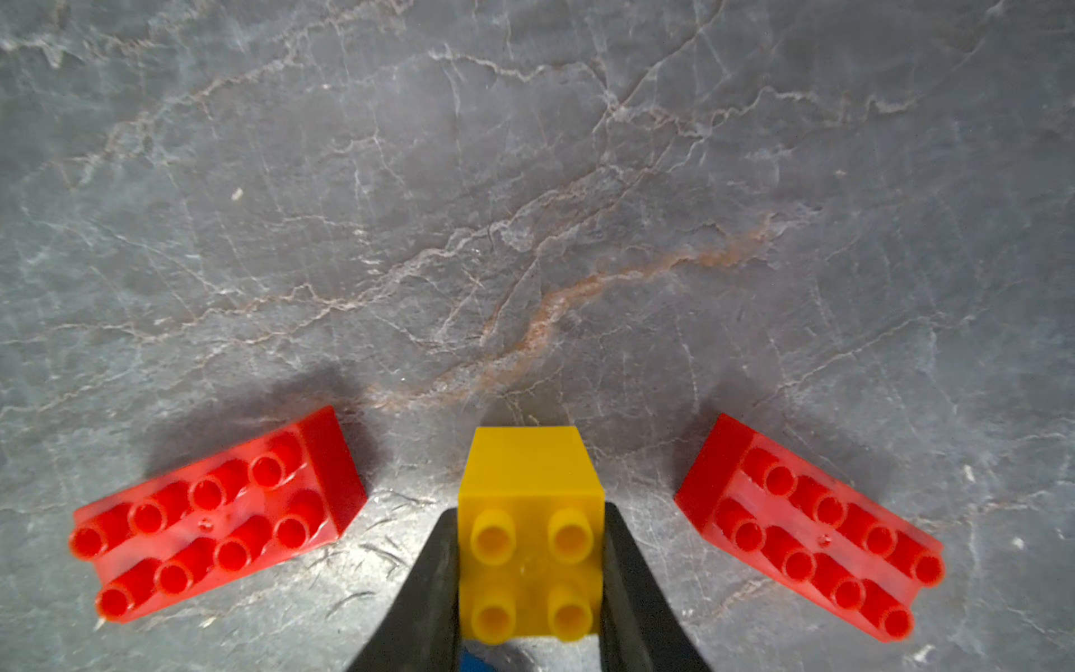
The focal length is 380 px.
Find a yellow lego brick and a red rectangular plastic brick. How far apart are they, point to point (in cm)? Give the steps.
Yellow lego brick: at (532, 495), depth ~ 8.1 cm
Red rectangular plastic brick: at (763, 505), depth ~ 10.5 cm
Difference in the image plane ~ 6.6 cm
Depth difference = 10.5 - 8.1 = 2.4 cm
Total distance = sqrt(difference in the image plane**2 + depth difference**2) = sqrt(6.6**2 + 2.4**2) = 7.0 cm
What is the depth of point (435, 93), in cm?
11.4
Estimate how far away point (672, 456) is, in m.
0.12
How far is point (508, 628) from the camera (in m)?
0.08
